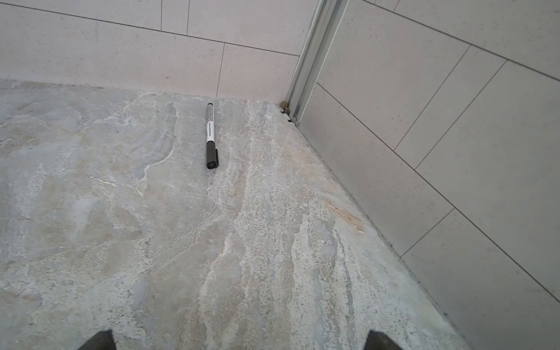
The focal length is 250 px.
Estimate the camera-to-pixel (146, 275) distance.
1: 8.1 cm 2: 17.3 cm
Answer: 2
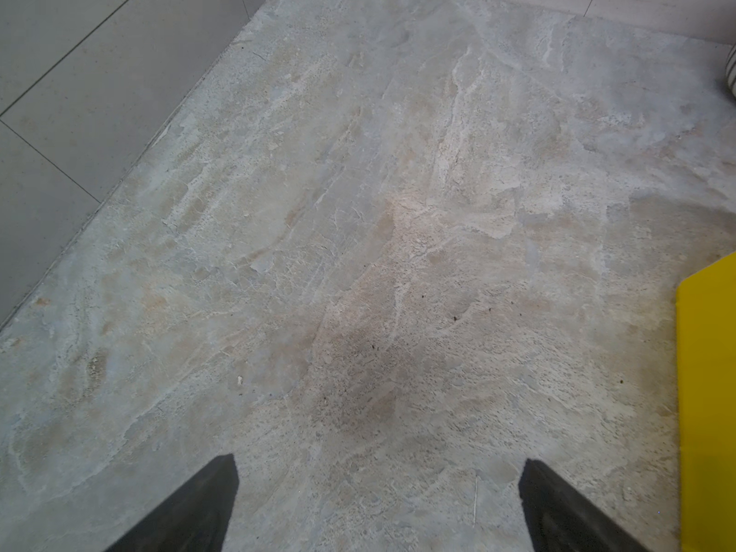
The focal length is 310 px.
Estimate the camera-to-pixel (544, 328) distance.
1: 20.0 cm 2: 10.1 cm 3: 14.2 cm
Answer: 1
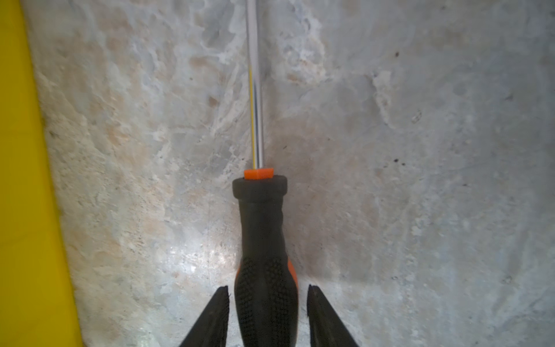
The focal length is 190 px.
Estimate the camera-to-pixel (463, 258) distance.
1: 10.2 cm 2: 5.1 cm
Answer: 1
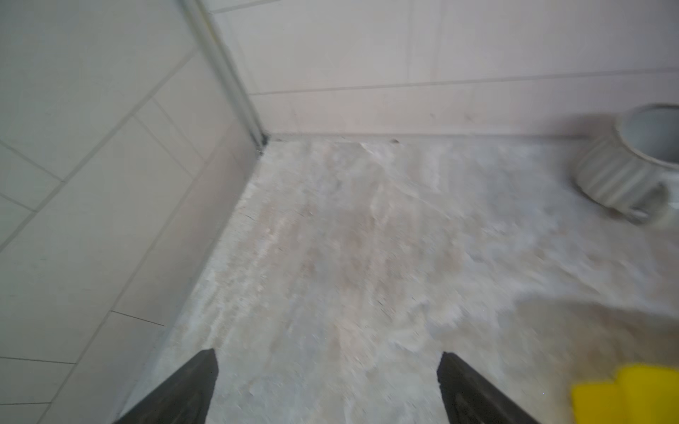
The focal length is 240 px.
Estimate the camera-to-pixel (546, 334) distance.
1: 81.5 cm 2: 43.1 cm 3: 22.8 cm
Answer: 3
